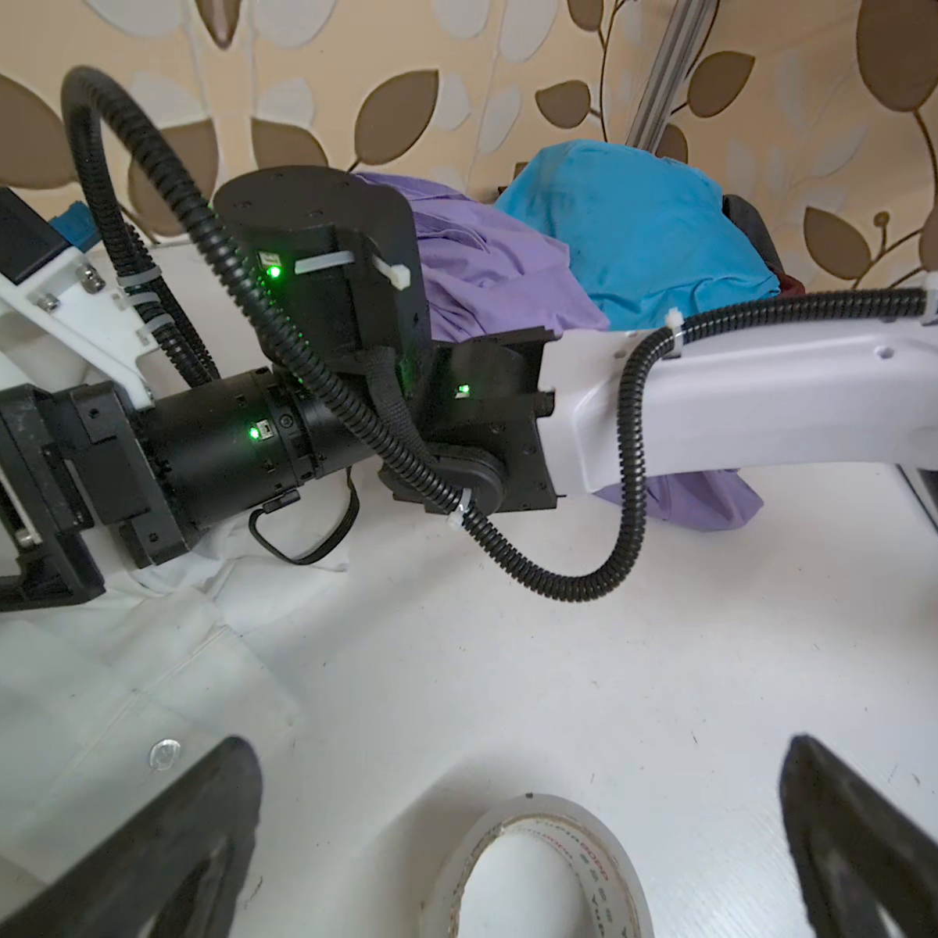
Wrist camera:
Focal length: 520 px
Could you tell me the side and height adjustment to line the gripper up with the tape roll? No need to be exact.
Right by 13 mm, then down by 143 mm
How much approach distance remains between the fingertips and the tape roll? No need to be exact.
78 mm
